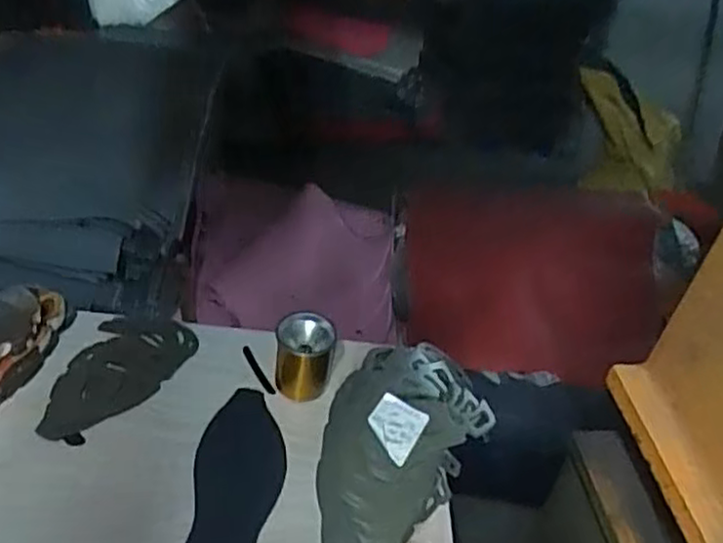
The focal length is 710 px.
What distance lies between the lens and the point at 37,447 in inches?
31.77

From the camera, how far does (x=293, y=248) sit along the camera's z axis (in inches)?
74.57

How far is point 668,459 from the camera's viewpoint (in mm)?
622

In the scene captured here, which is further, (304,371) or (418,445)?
(304,371)

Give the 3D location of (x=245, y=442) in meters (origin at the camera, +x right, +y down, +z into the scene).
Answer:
(-0.143, 0.211, 0.862)

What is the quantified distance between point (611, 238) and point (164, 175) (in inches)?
43.72

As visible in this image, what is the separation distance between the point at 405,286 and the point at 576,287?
436 millimetres

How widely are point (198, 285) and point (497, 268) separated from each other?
777 mm

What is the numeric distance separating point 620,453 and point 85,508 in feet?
1.92

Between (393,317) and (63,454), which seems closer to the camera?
(63,454)

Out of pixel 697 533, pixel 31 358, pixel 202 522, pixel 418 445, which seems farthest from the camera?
pixel 31 358

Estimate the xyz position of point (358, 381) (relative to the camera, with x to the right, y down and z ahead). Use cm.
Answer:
(-0.4, 12.5, 80.6)

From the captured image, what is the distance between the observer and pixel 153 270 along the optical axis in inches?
63.37

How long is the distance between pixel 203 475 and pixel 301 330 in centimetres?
21.6

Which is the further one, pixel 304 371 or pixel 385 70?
pixel 385 70

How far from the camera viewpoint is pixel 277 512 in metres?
0.79

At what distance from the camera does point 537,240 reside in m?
1.88

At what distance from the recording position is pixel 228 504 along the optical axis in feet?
2.60

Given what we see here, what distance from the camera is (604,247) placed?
5.995 feet

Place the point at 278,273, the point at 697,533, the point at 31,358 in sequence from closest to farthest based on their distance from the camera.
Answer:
the point at 697,533, the point at 31,358, the point at 278,273

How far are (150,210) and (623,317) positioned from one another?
3.911ft

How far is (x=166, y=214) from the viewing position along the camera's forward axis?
4.856ft

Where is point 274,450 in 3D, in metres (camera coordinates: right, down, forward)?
(-0.106, 0.218, 0.855)
